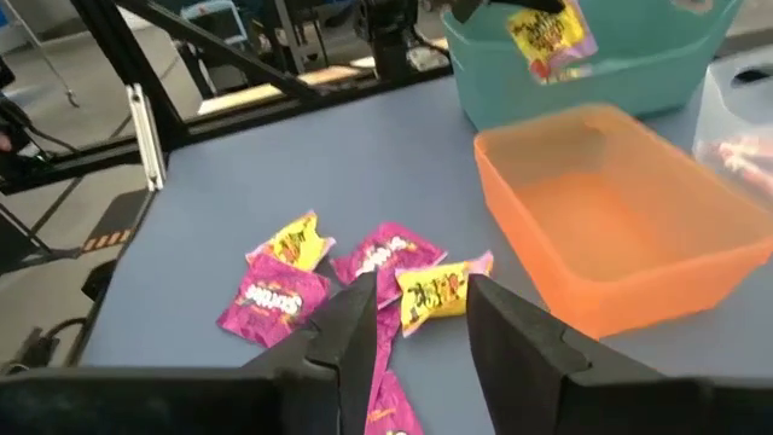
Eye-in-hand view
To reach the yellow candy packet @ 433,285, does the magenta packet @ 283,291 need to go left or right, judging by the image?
right
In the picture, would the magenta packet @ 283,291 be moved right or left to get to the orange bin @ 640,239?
right
